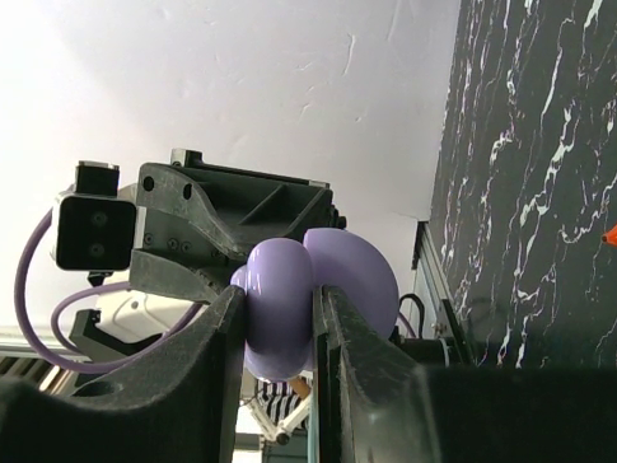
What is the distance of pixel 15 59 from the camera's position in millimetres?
762

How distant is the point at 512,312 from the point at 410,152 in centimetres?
40.8

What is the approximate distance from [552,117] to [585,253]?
11.4 cm

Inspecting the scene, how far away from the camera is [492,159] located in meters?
0.501

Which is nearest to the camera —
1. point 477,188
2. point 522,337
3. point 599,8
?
point 599,8

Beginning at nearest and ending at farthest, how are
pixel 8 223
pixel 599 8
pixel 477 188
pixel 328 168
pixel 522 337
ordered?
pixel 599 8 < pixel 522 337 < pixel 477 188 < pixel 328 168 < pixel 8 223

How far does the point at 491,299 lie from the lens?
0.483 m

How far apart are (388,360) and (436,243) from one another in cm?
67.8

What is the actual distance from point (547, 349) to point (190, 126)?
620 mm

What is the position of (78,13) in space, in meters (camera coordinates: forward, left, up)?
(0.725, 0.335, 0.318)

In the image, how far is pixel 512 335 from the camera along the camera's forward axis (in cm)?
42.5

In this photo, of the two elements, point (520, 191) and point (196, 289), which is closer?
point (196, 289)

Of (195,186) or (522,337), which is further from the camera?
(522,337)

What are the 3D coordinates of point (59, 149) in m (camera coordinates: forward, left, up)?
(0.828, 0.414, 0.136)

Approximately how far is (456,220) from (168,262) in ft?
1.529

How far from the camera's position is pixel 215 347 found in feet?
0.310

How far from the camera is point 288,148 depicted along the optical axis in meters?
0.800

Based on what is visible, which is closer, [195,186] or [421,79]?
[195,186]

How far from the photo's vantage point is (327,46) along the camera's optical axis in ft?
2.372

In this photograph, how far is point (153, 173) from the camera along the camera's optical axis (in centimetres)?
25.2

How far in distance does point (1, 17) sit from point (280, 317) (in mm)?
818

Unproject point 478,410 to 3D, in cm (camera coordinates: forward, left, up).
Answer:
(3.3, -1.1, -1.2)

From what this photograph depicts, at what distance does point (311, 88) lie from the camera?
0.753 meters
